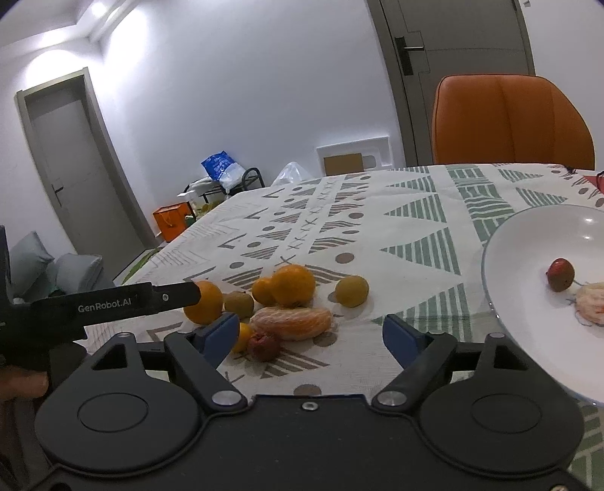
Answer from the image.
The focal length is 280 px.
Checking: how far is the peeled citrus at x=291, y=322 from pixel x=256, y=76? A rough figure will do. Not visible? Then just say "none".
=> 1777mm
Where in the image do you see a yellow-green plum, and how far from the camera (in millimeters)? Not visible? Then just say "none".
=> x=352, y=290, 218mm
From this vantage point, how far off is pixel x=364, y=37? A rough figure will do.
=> 1205mm
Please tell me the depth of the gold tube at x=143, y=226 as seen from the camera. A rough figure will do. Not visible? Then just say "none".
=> none
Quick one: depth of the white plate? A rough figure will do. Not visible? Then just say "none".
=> 183mm
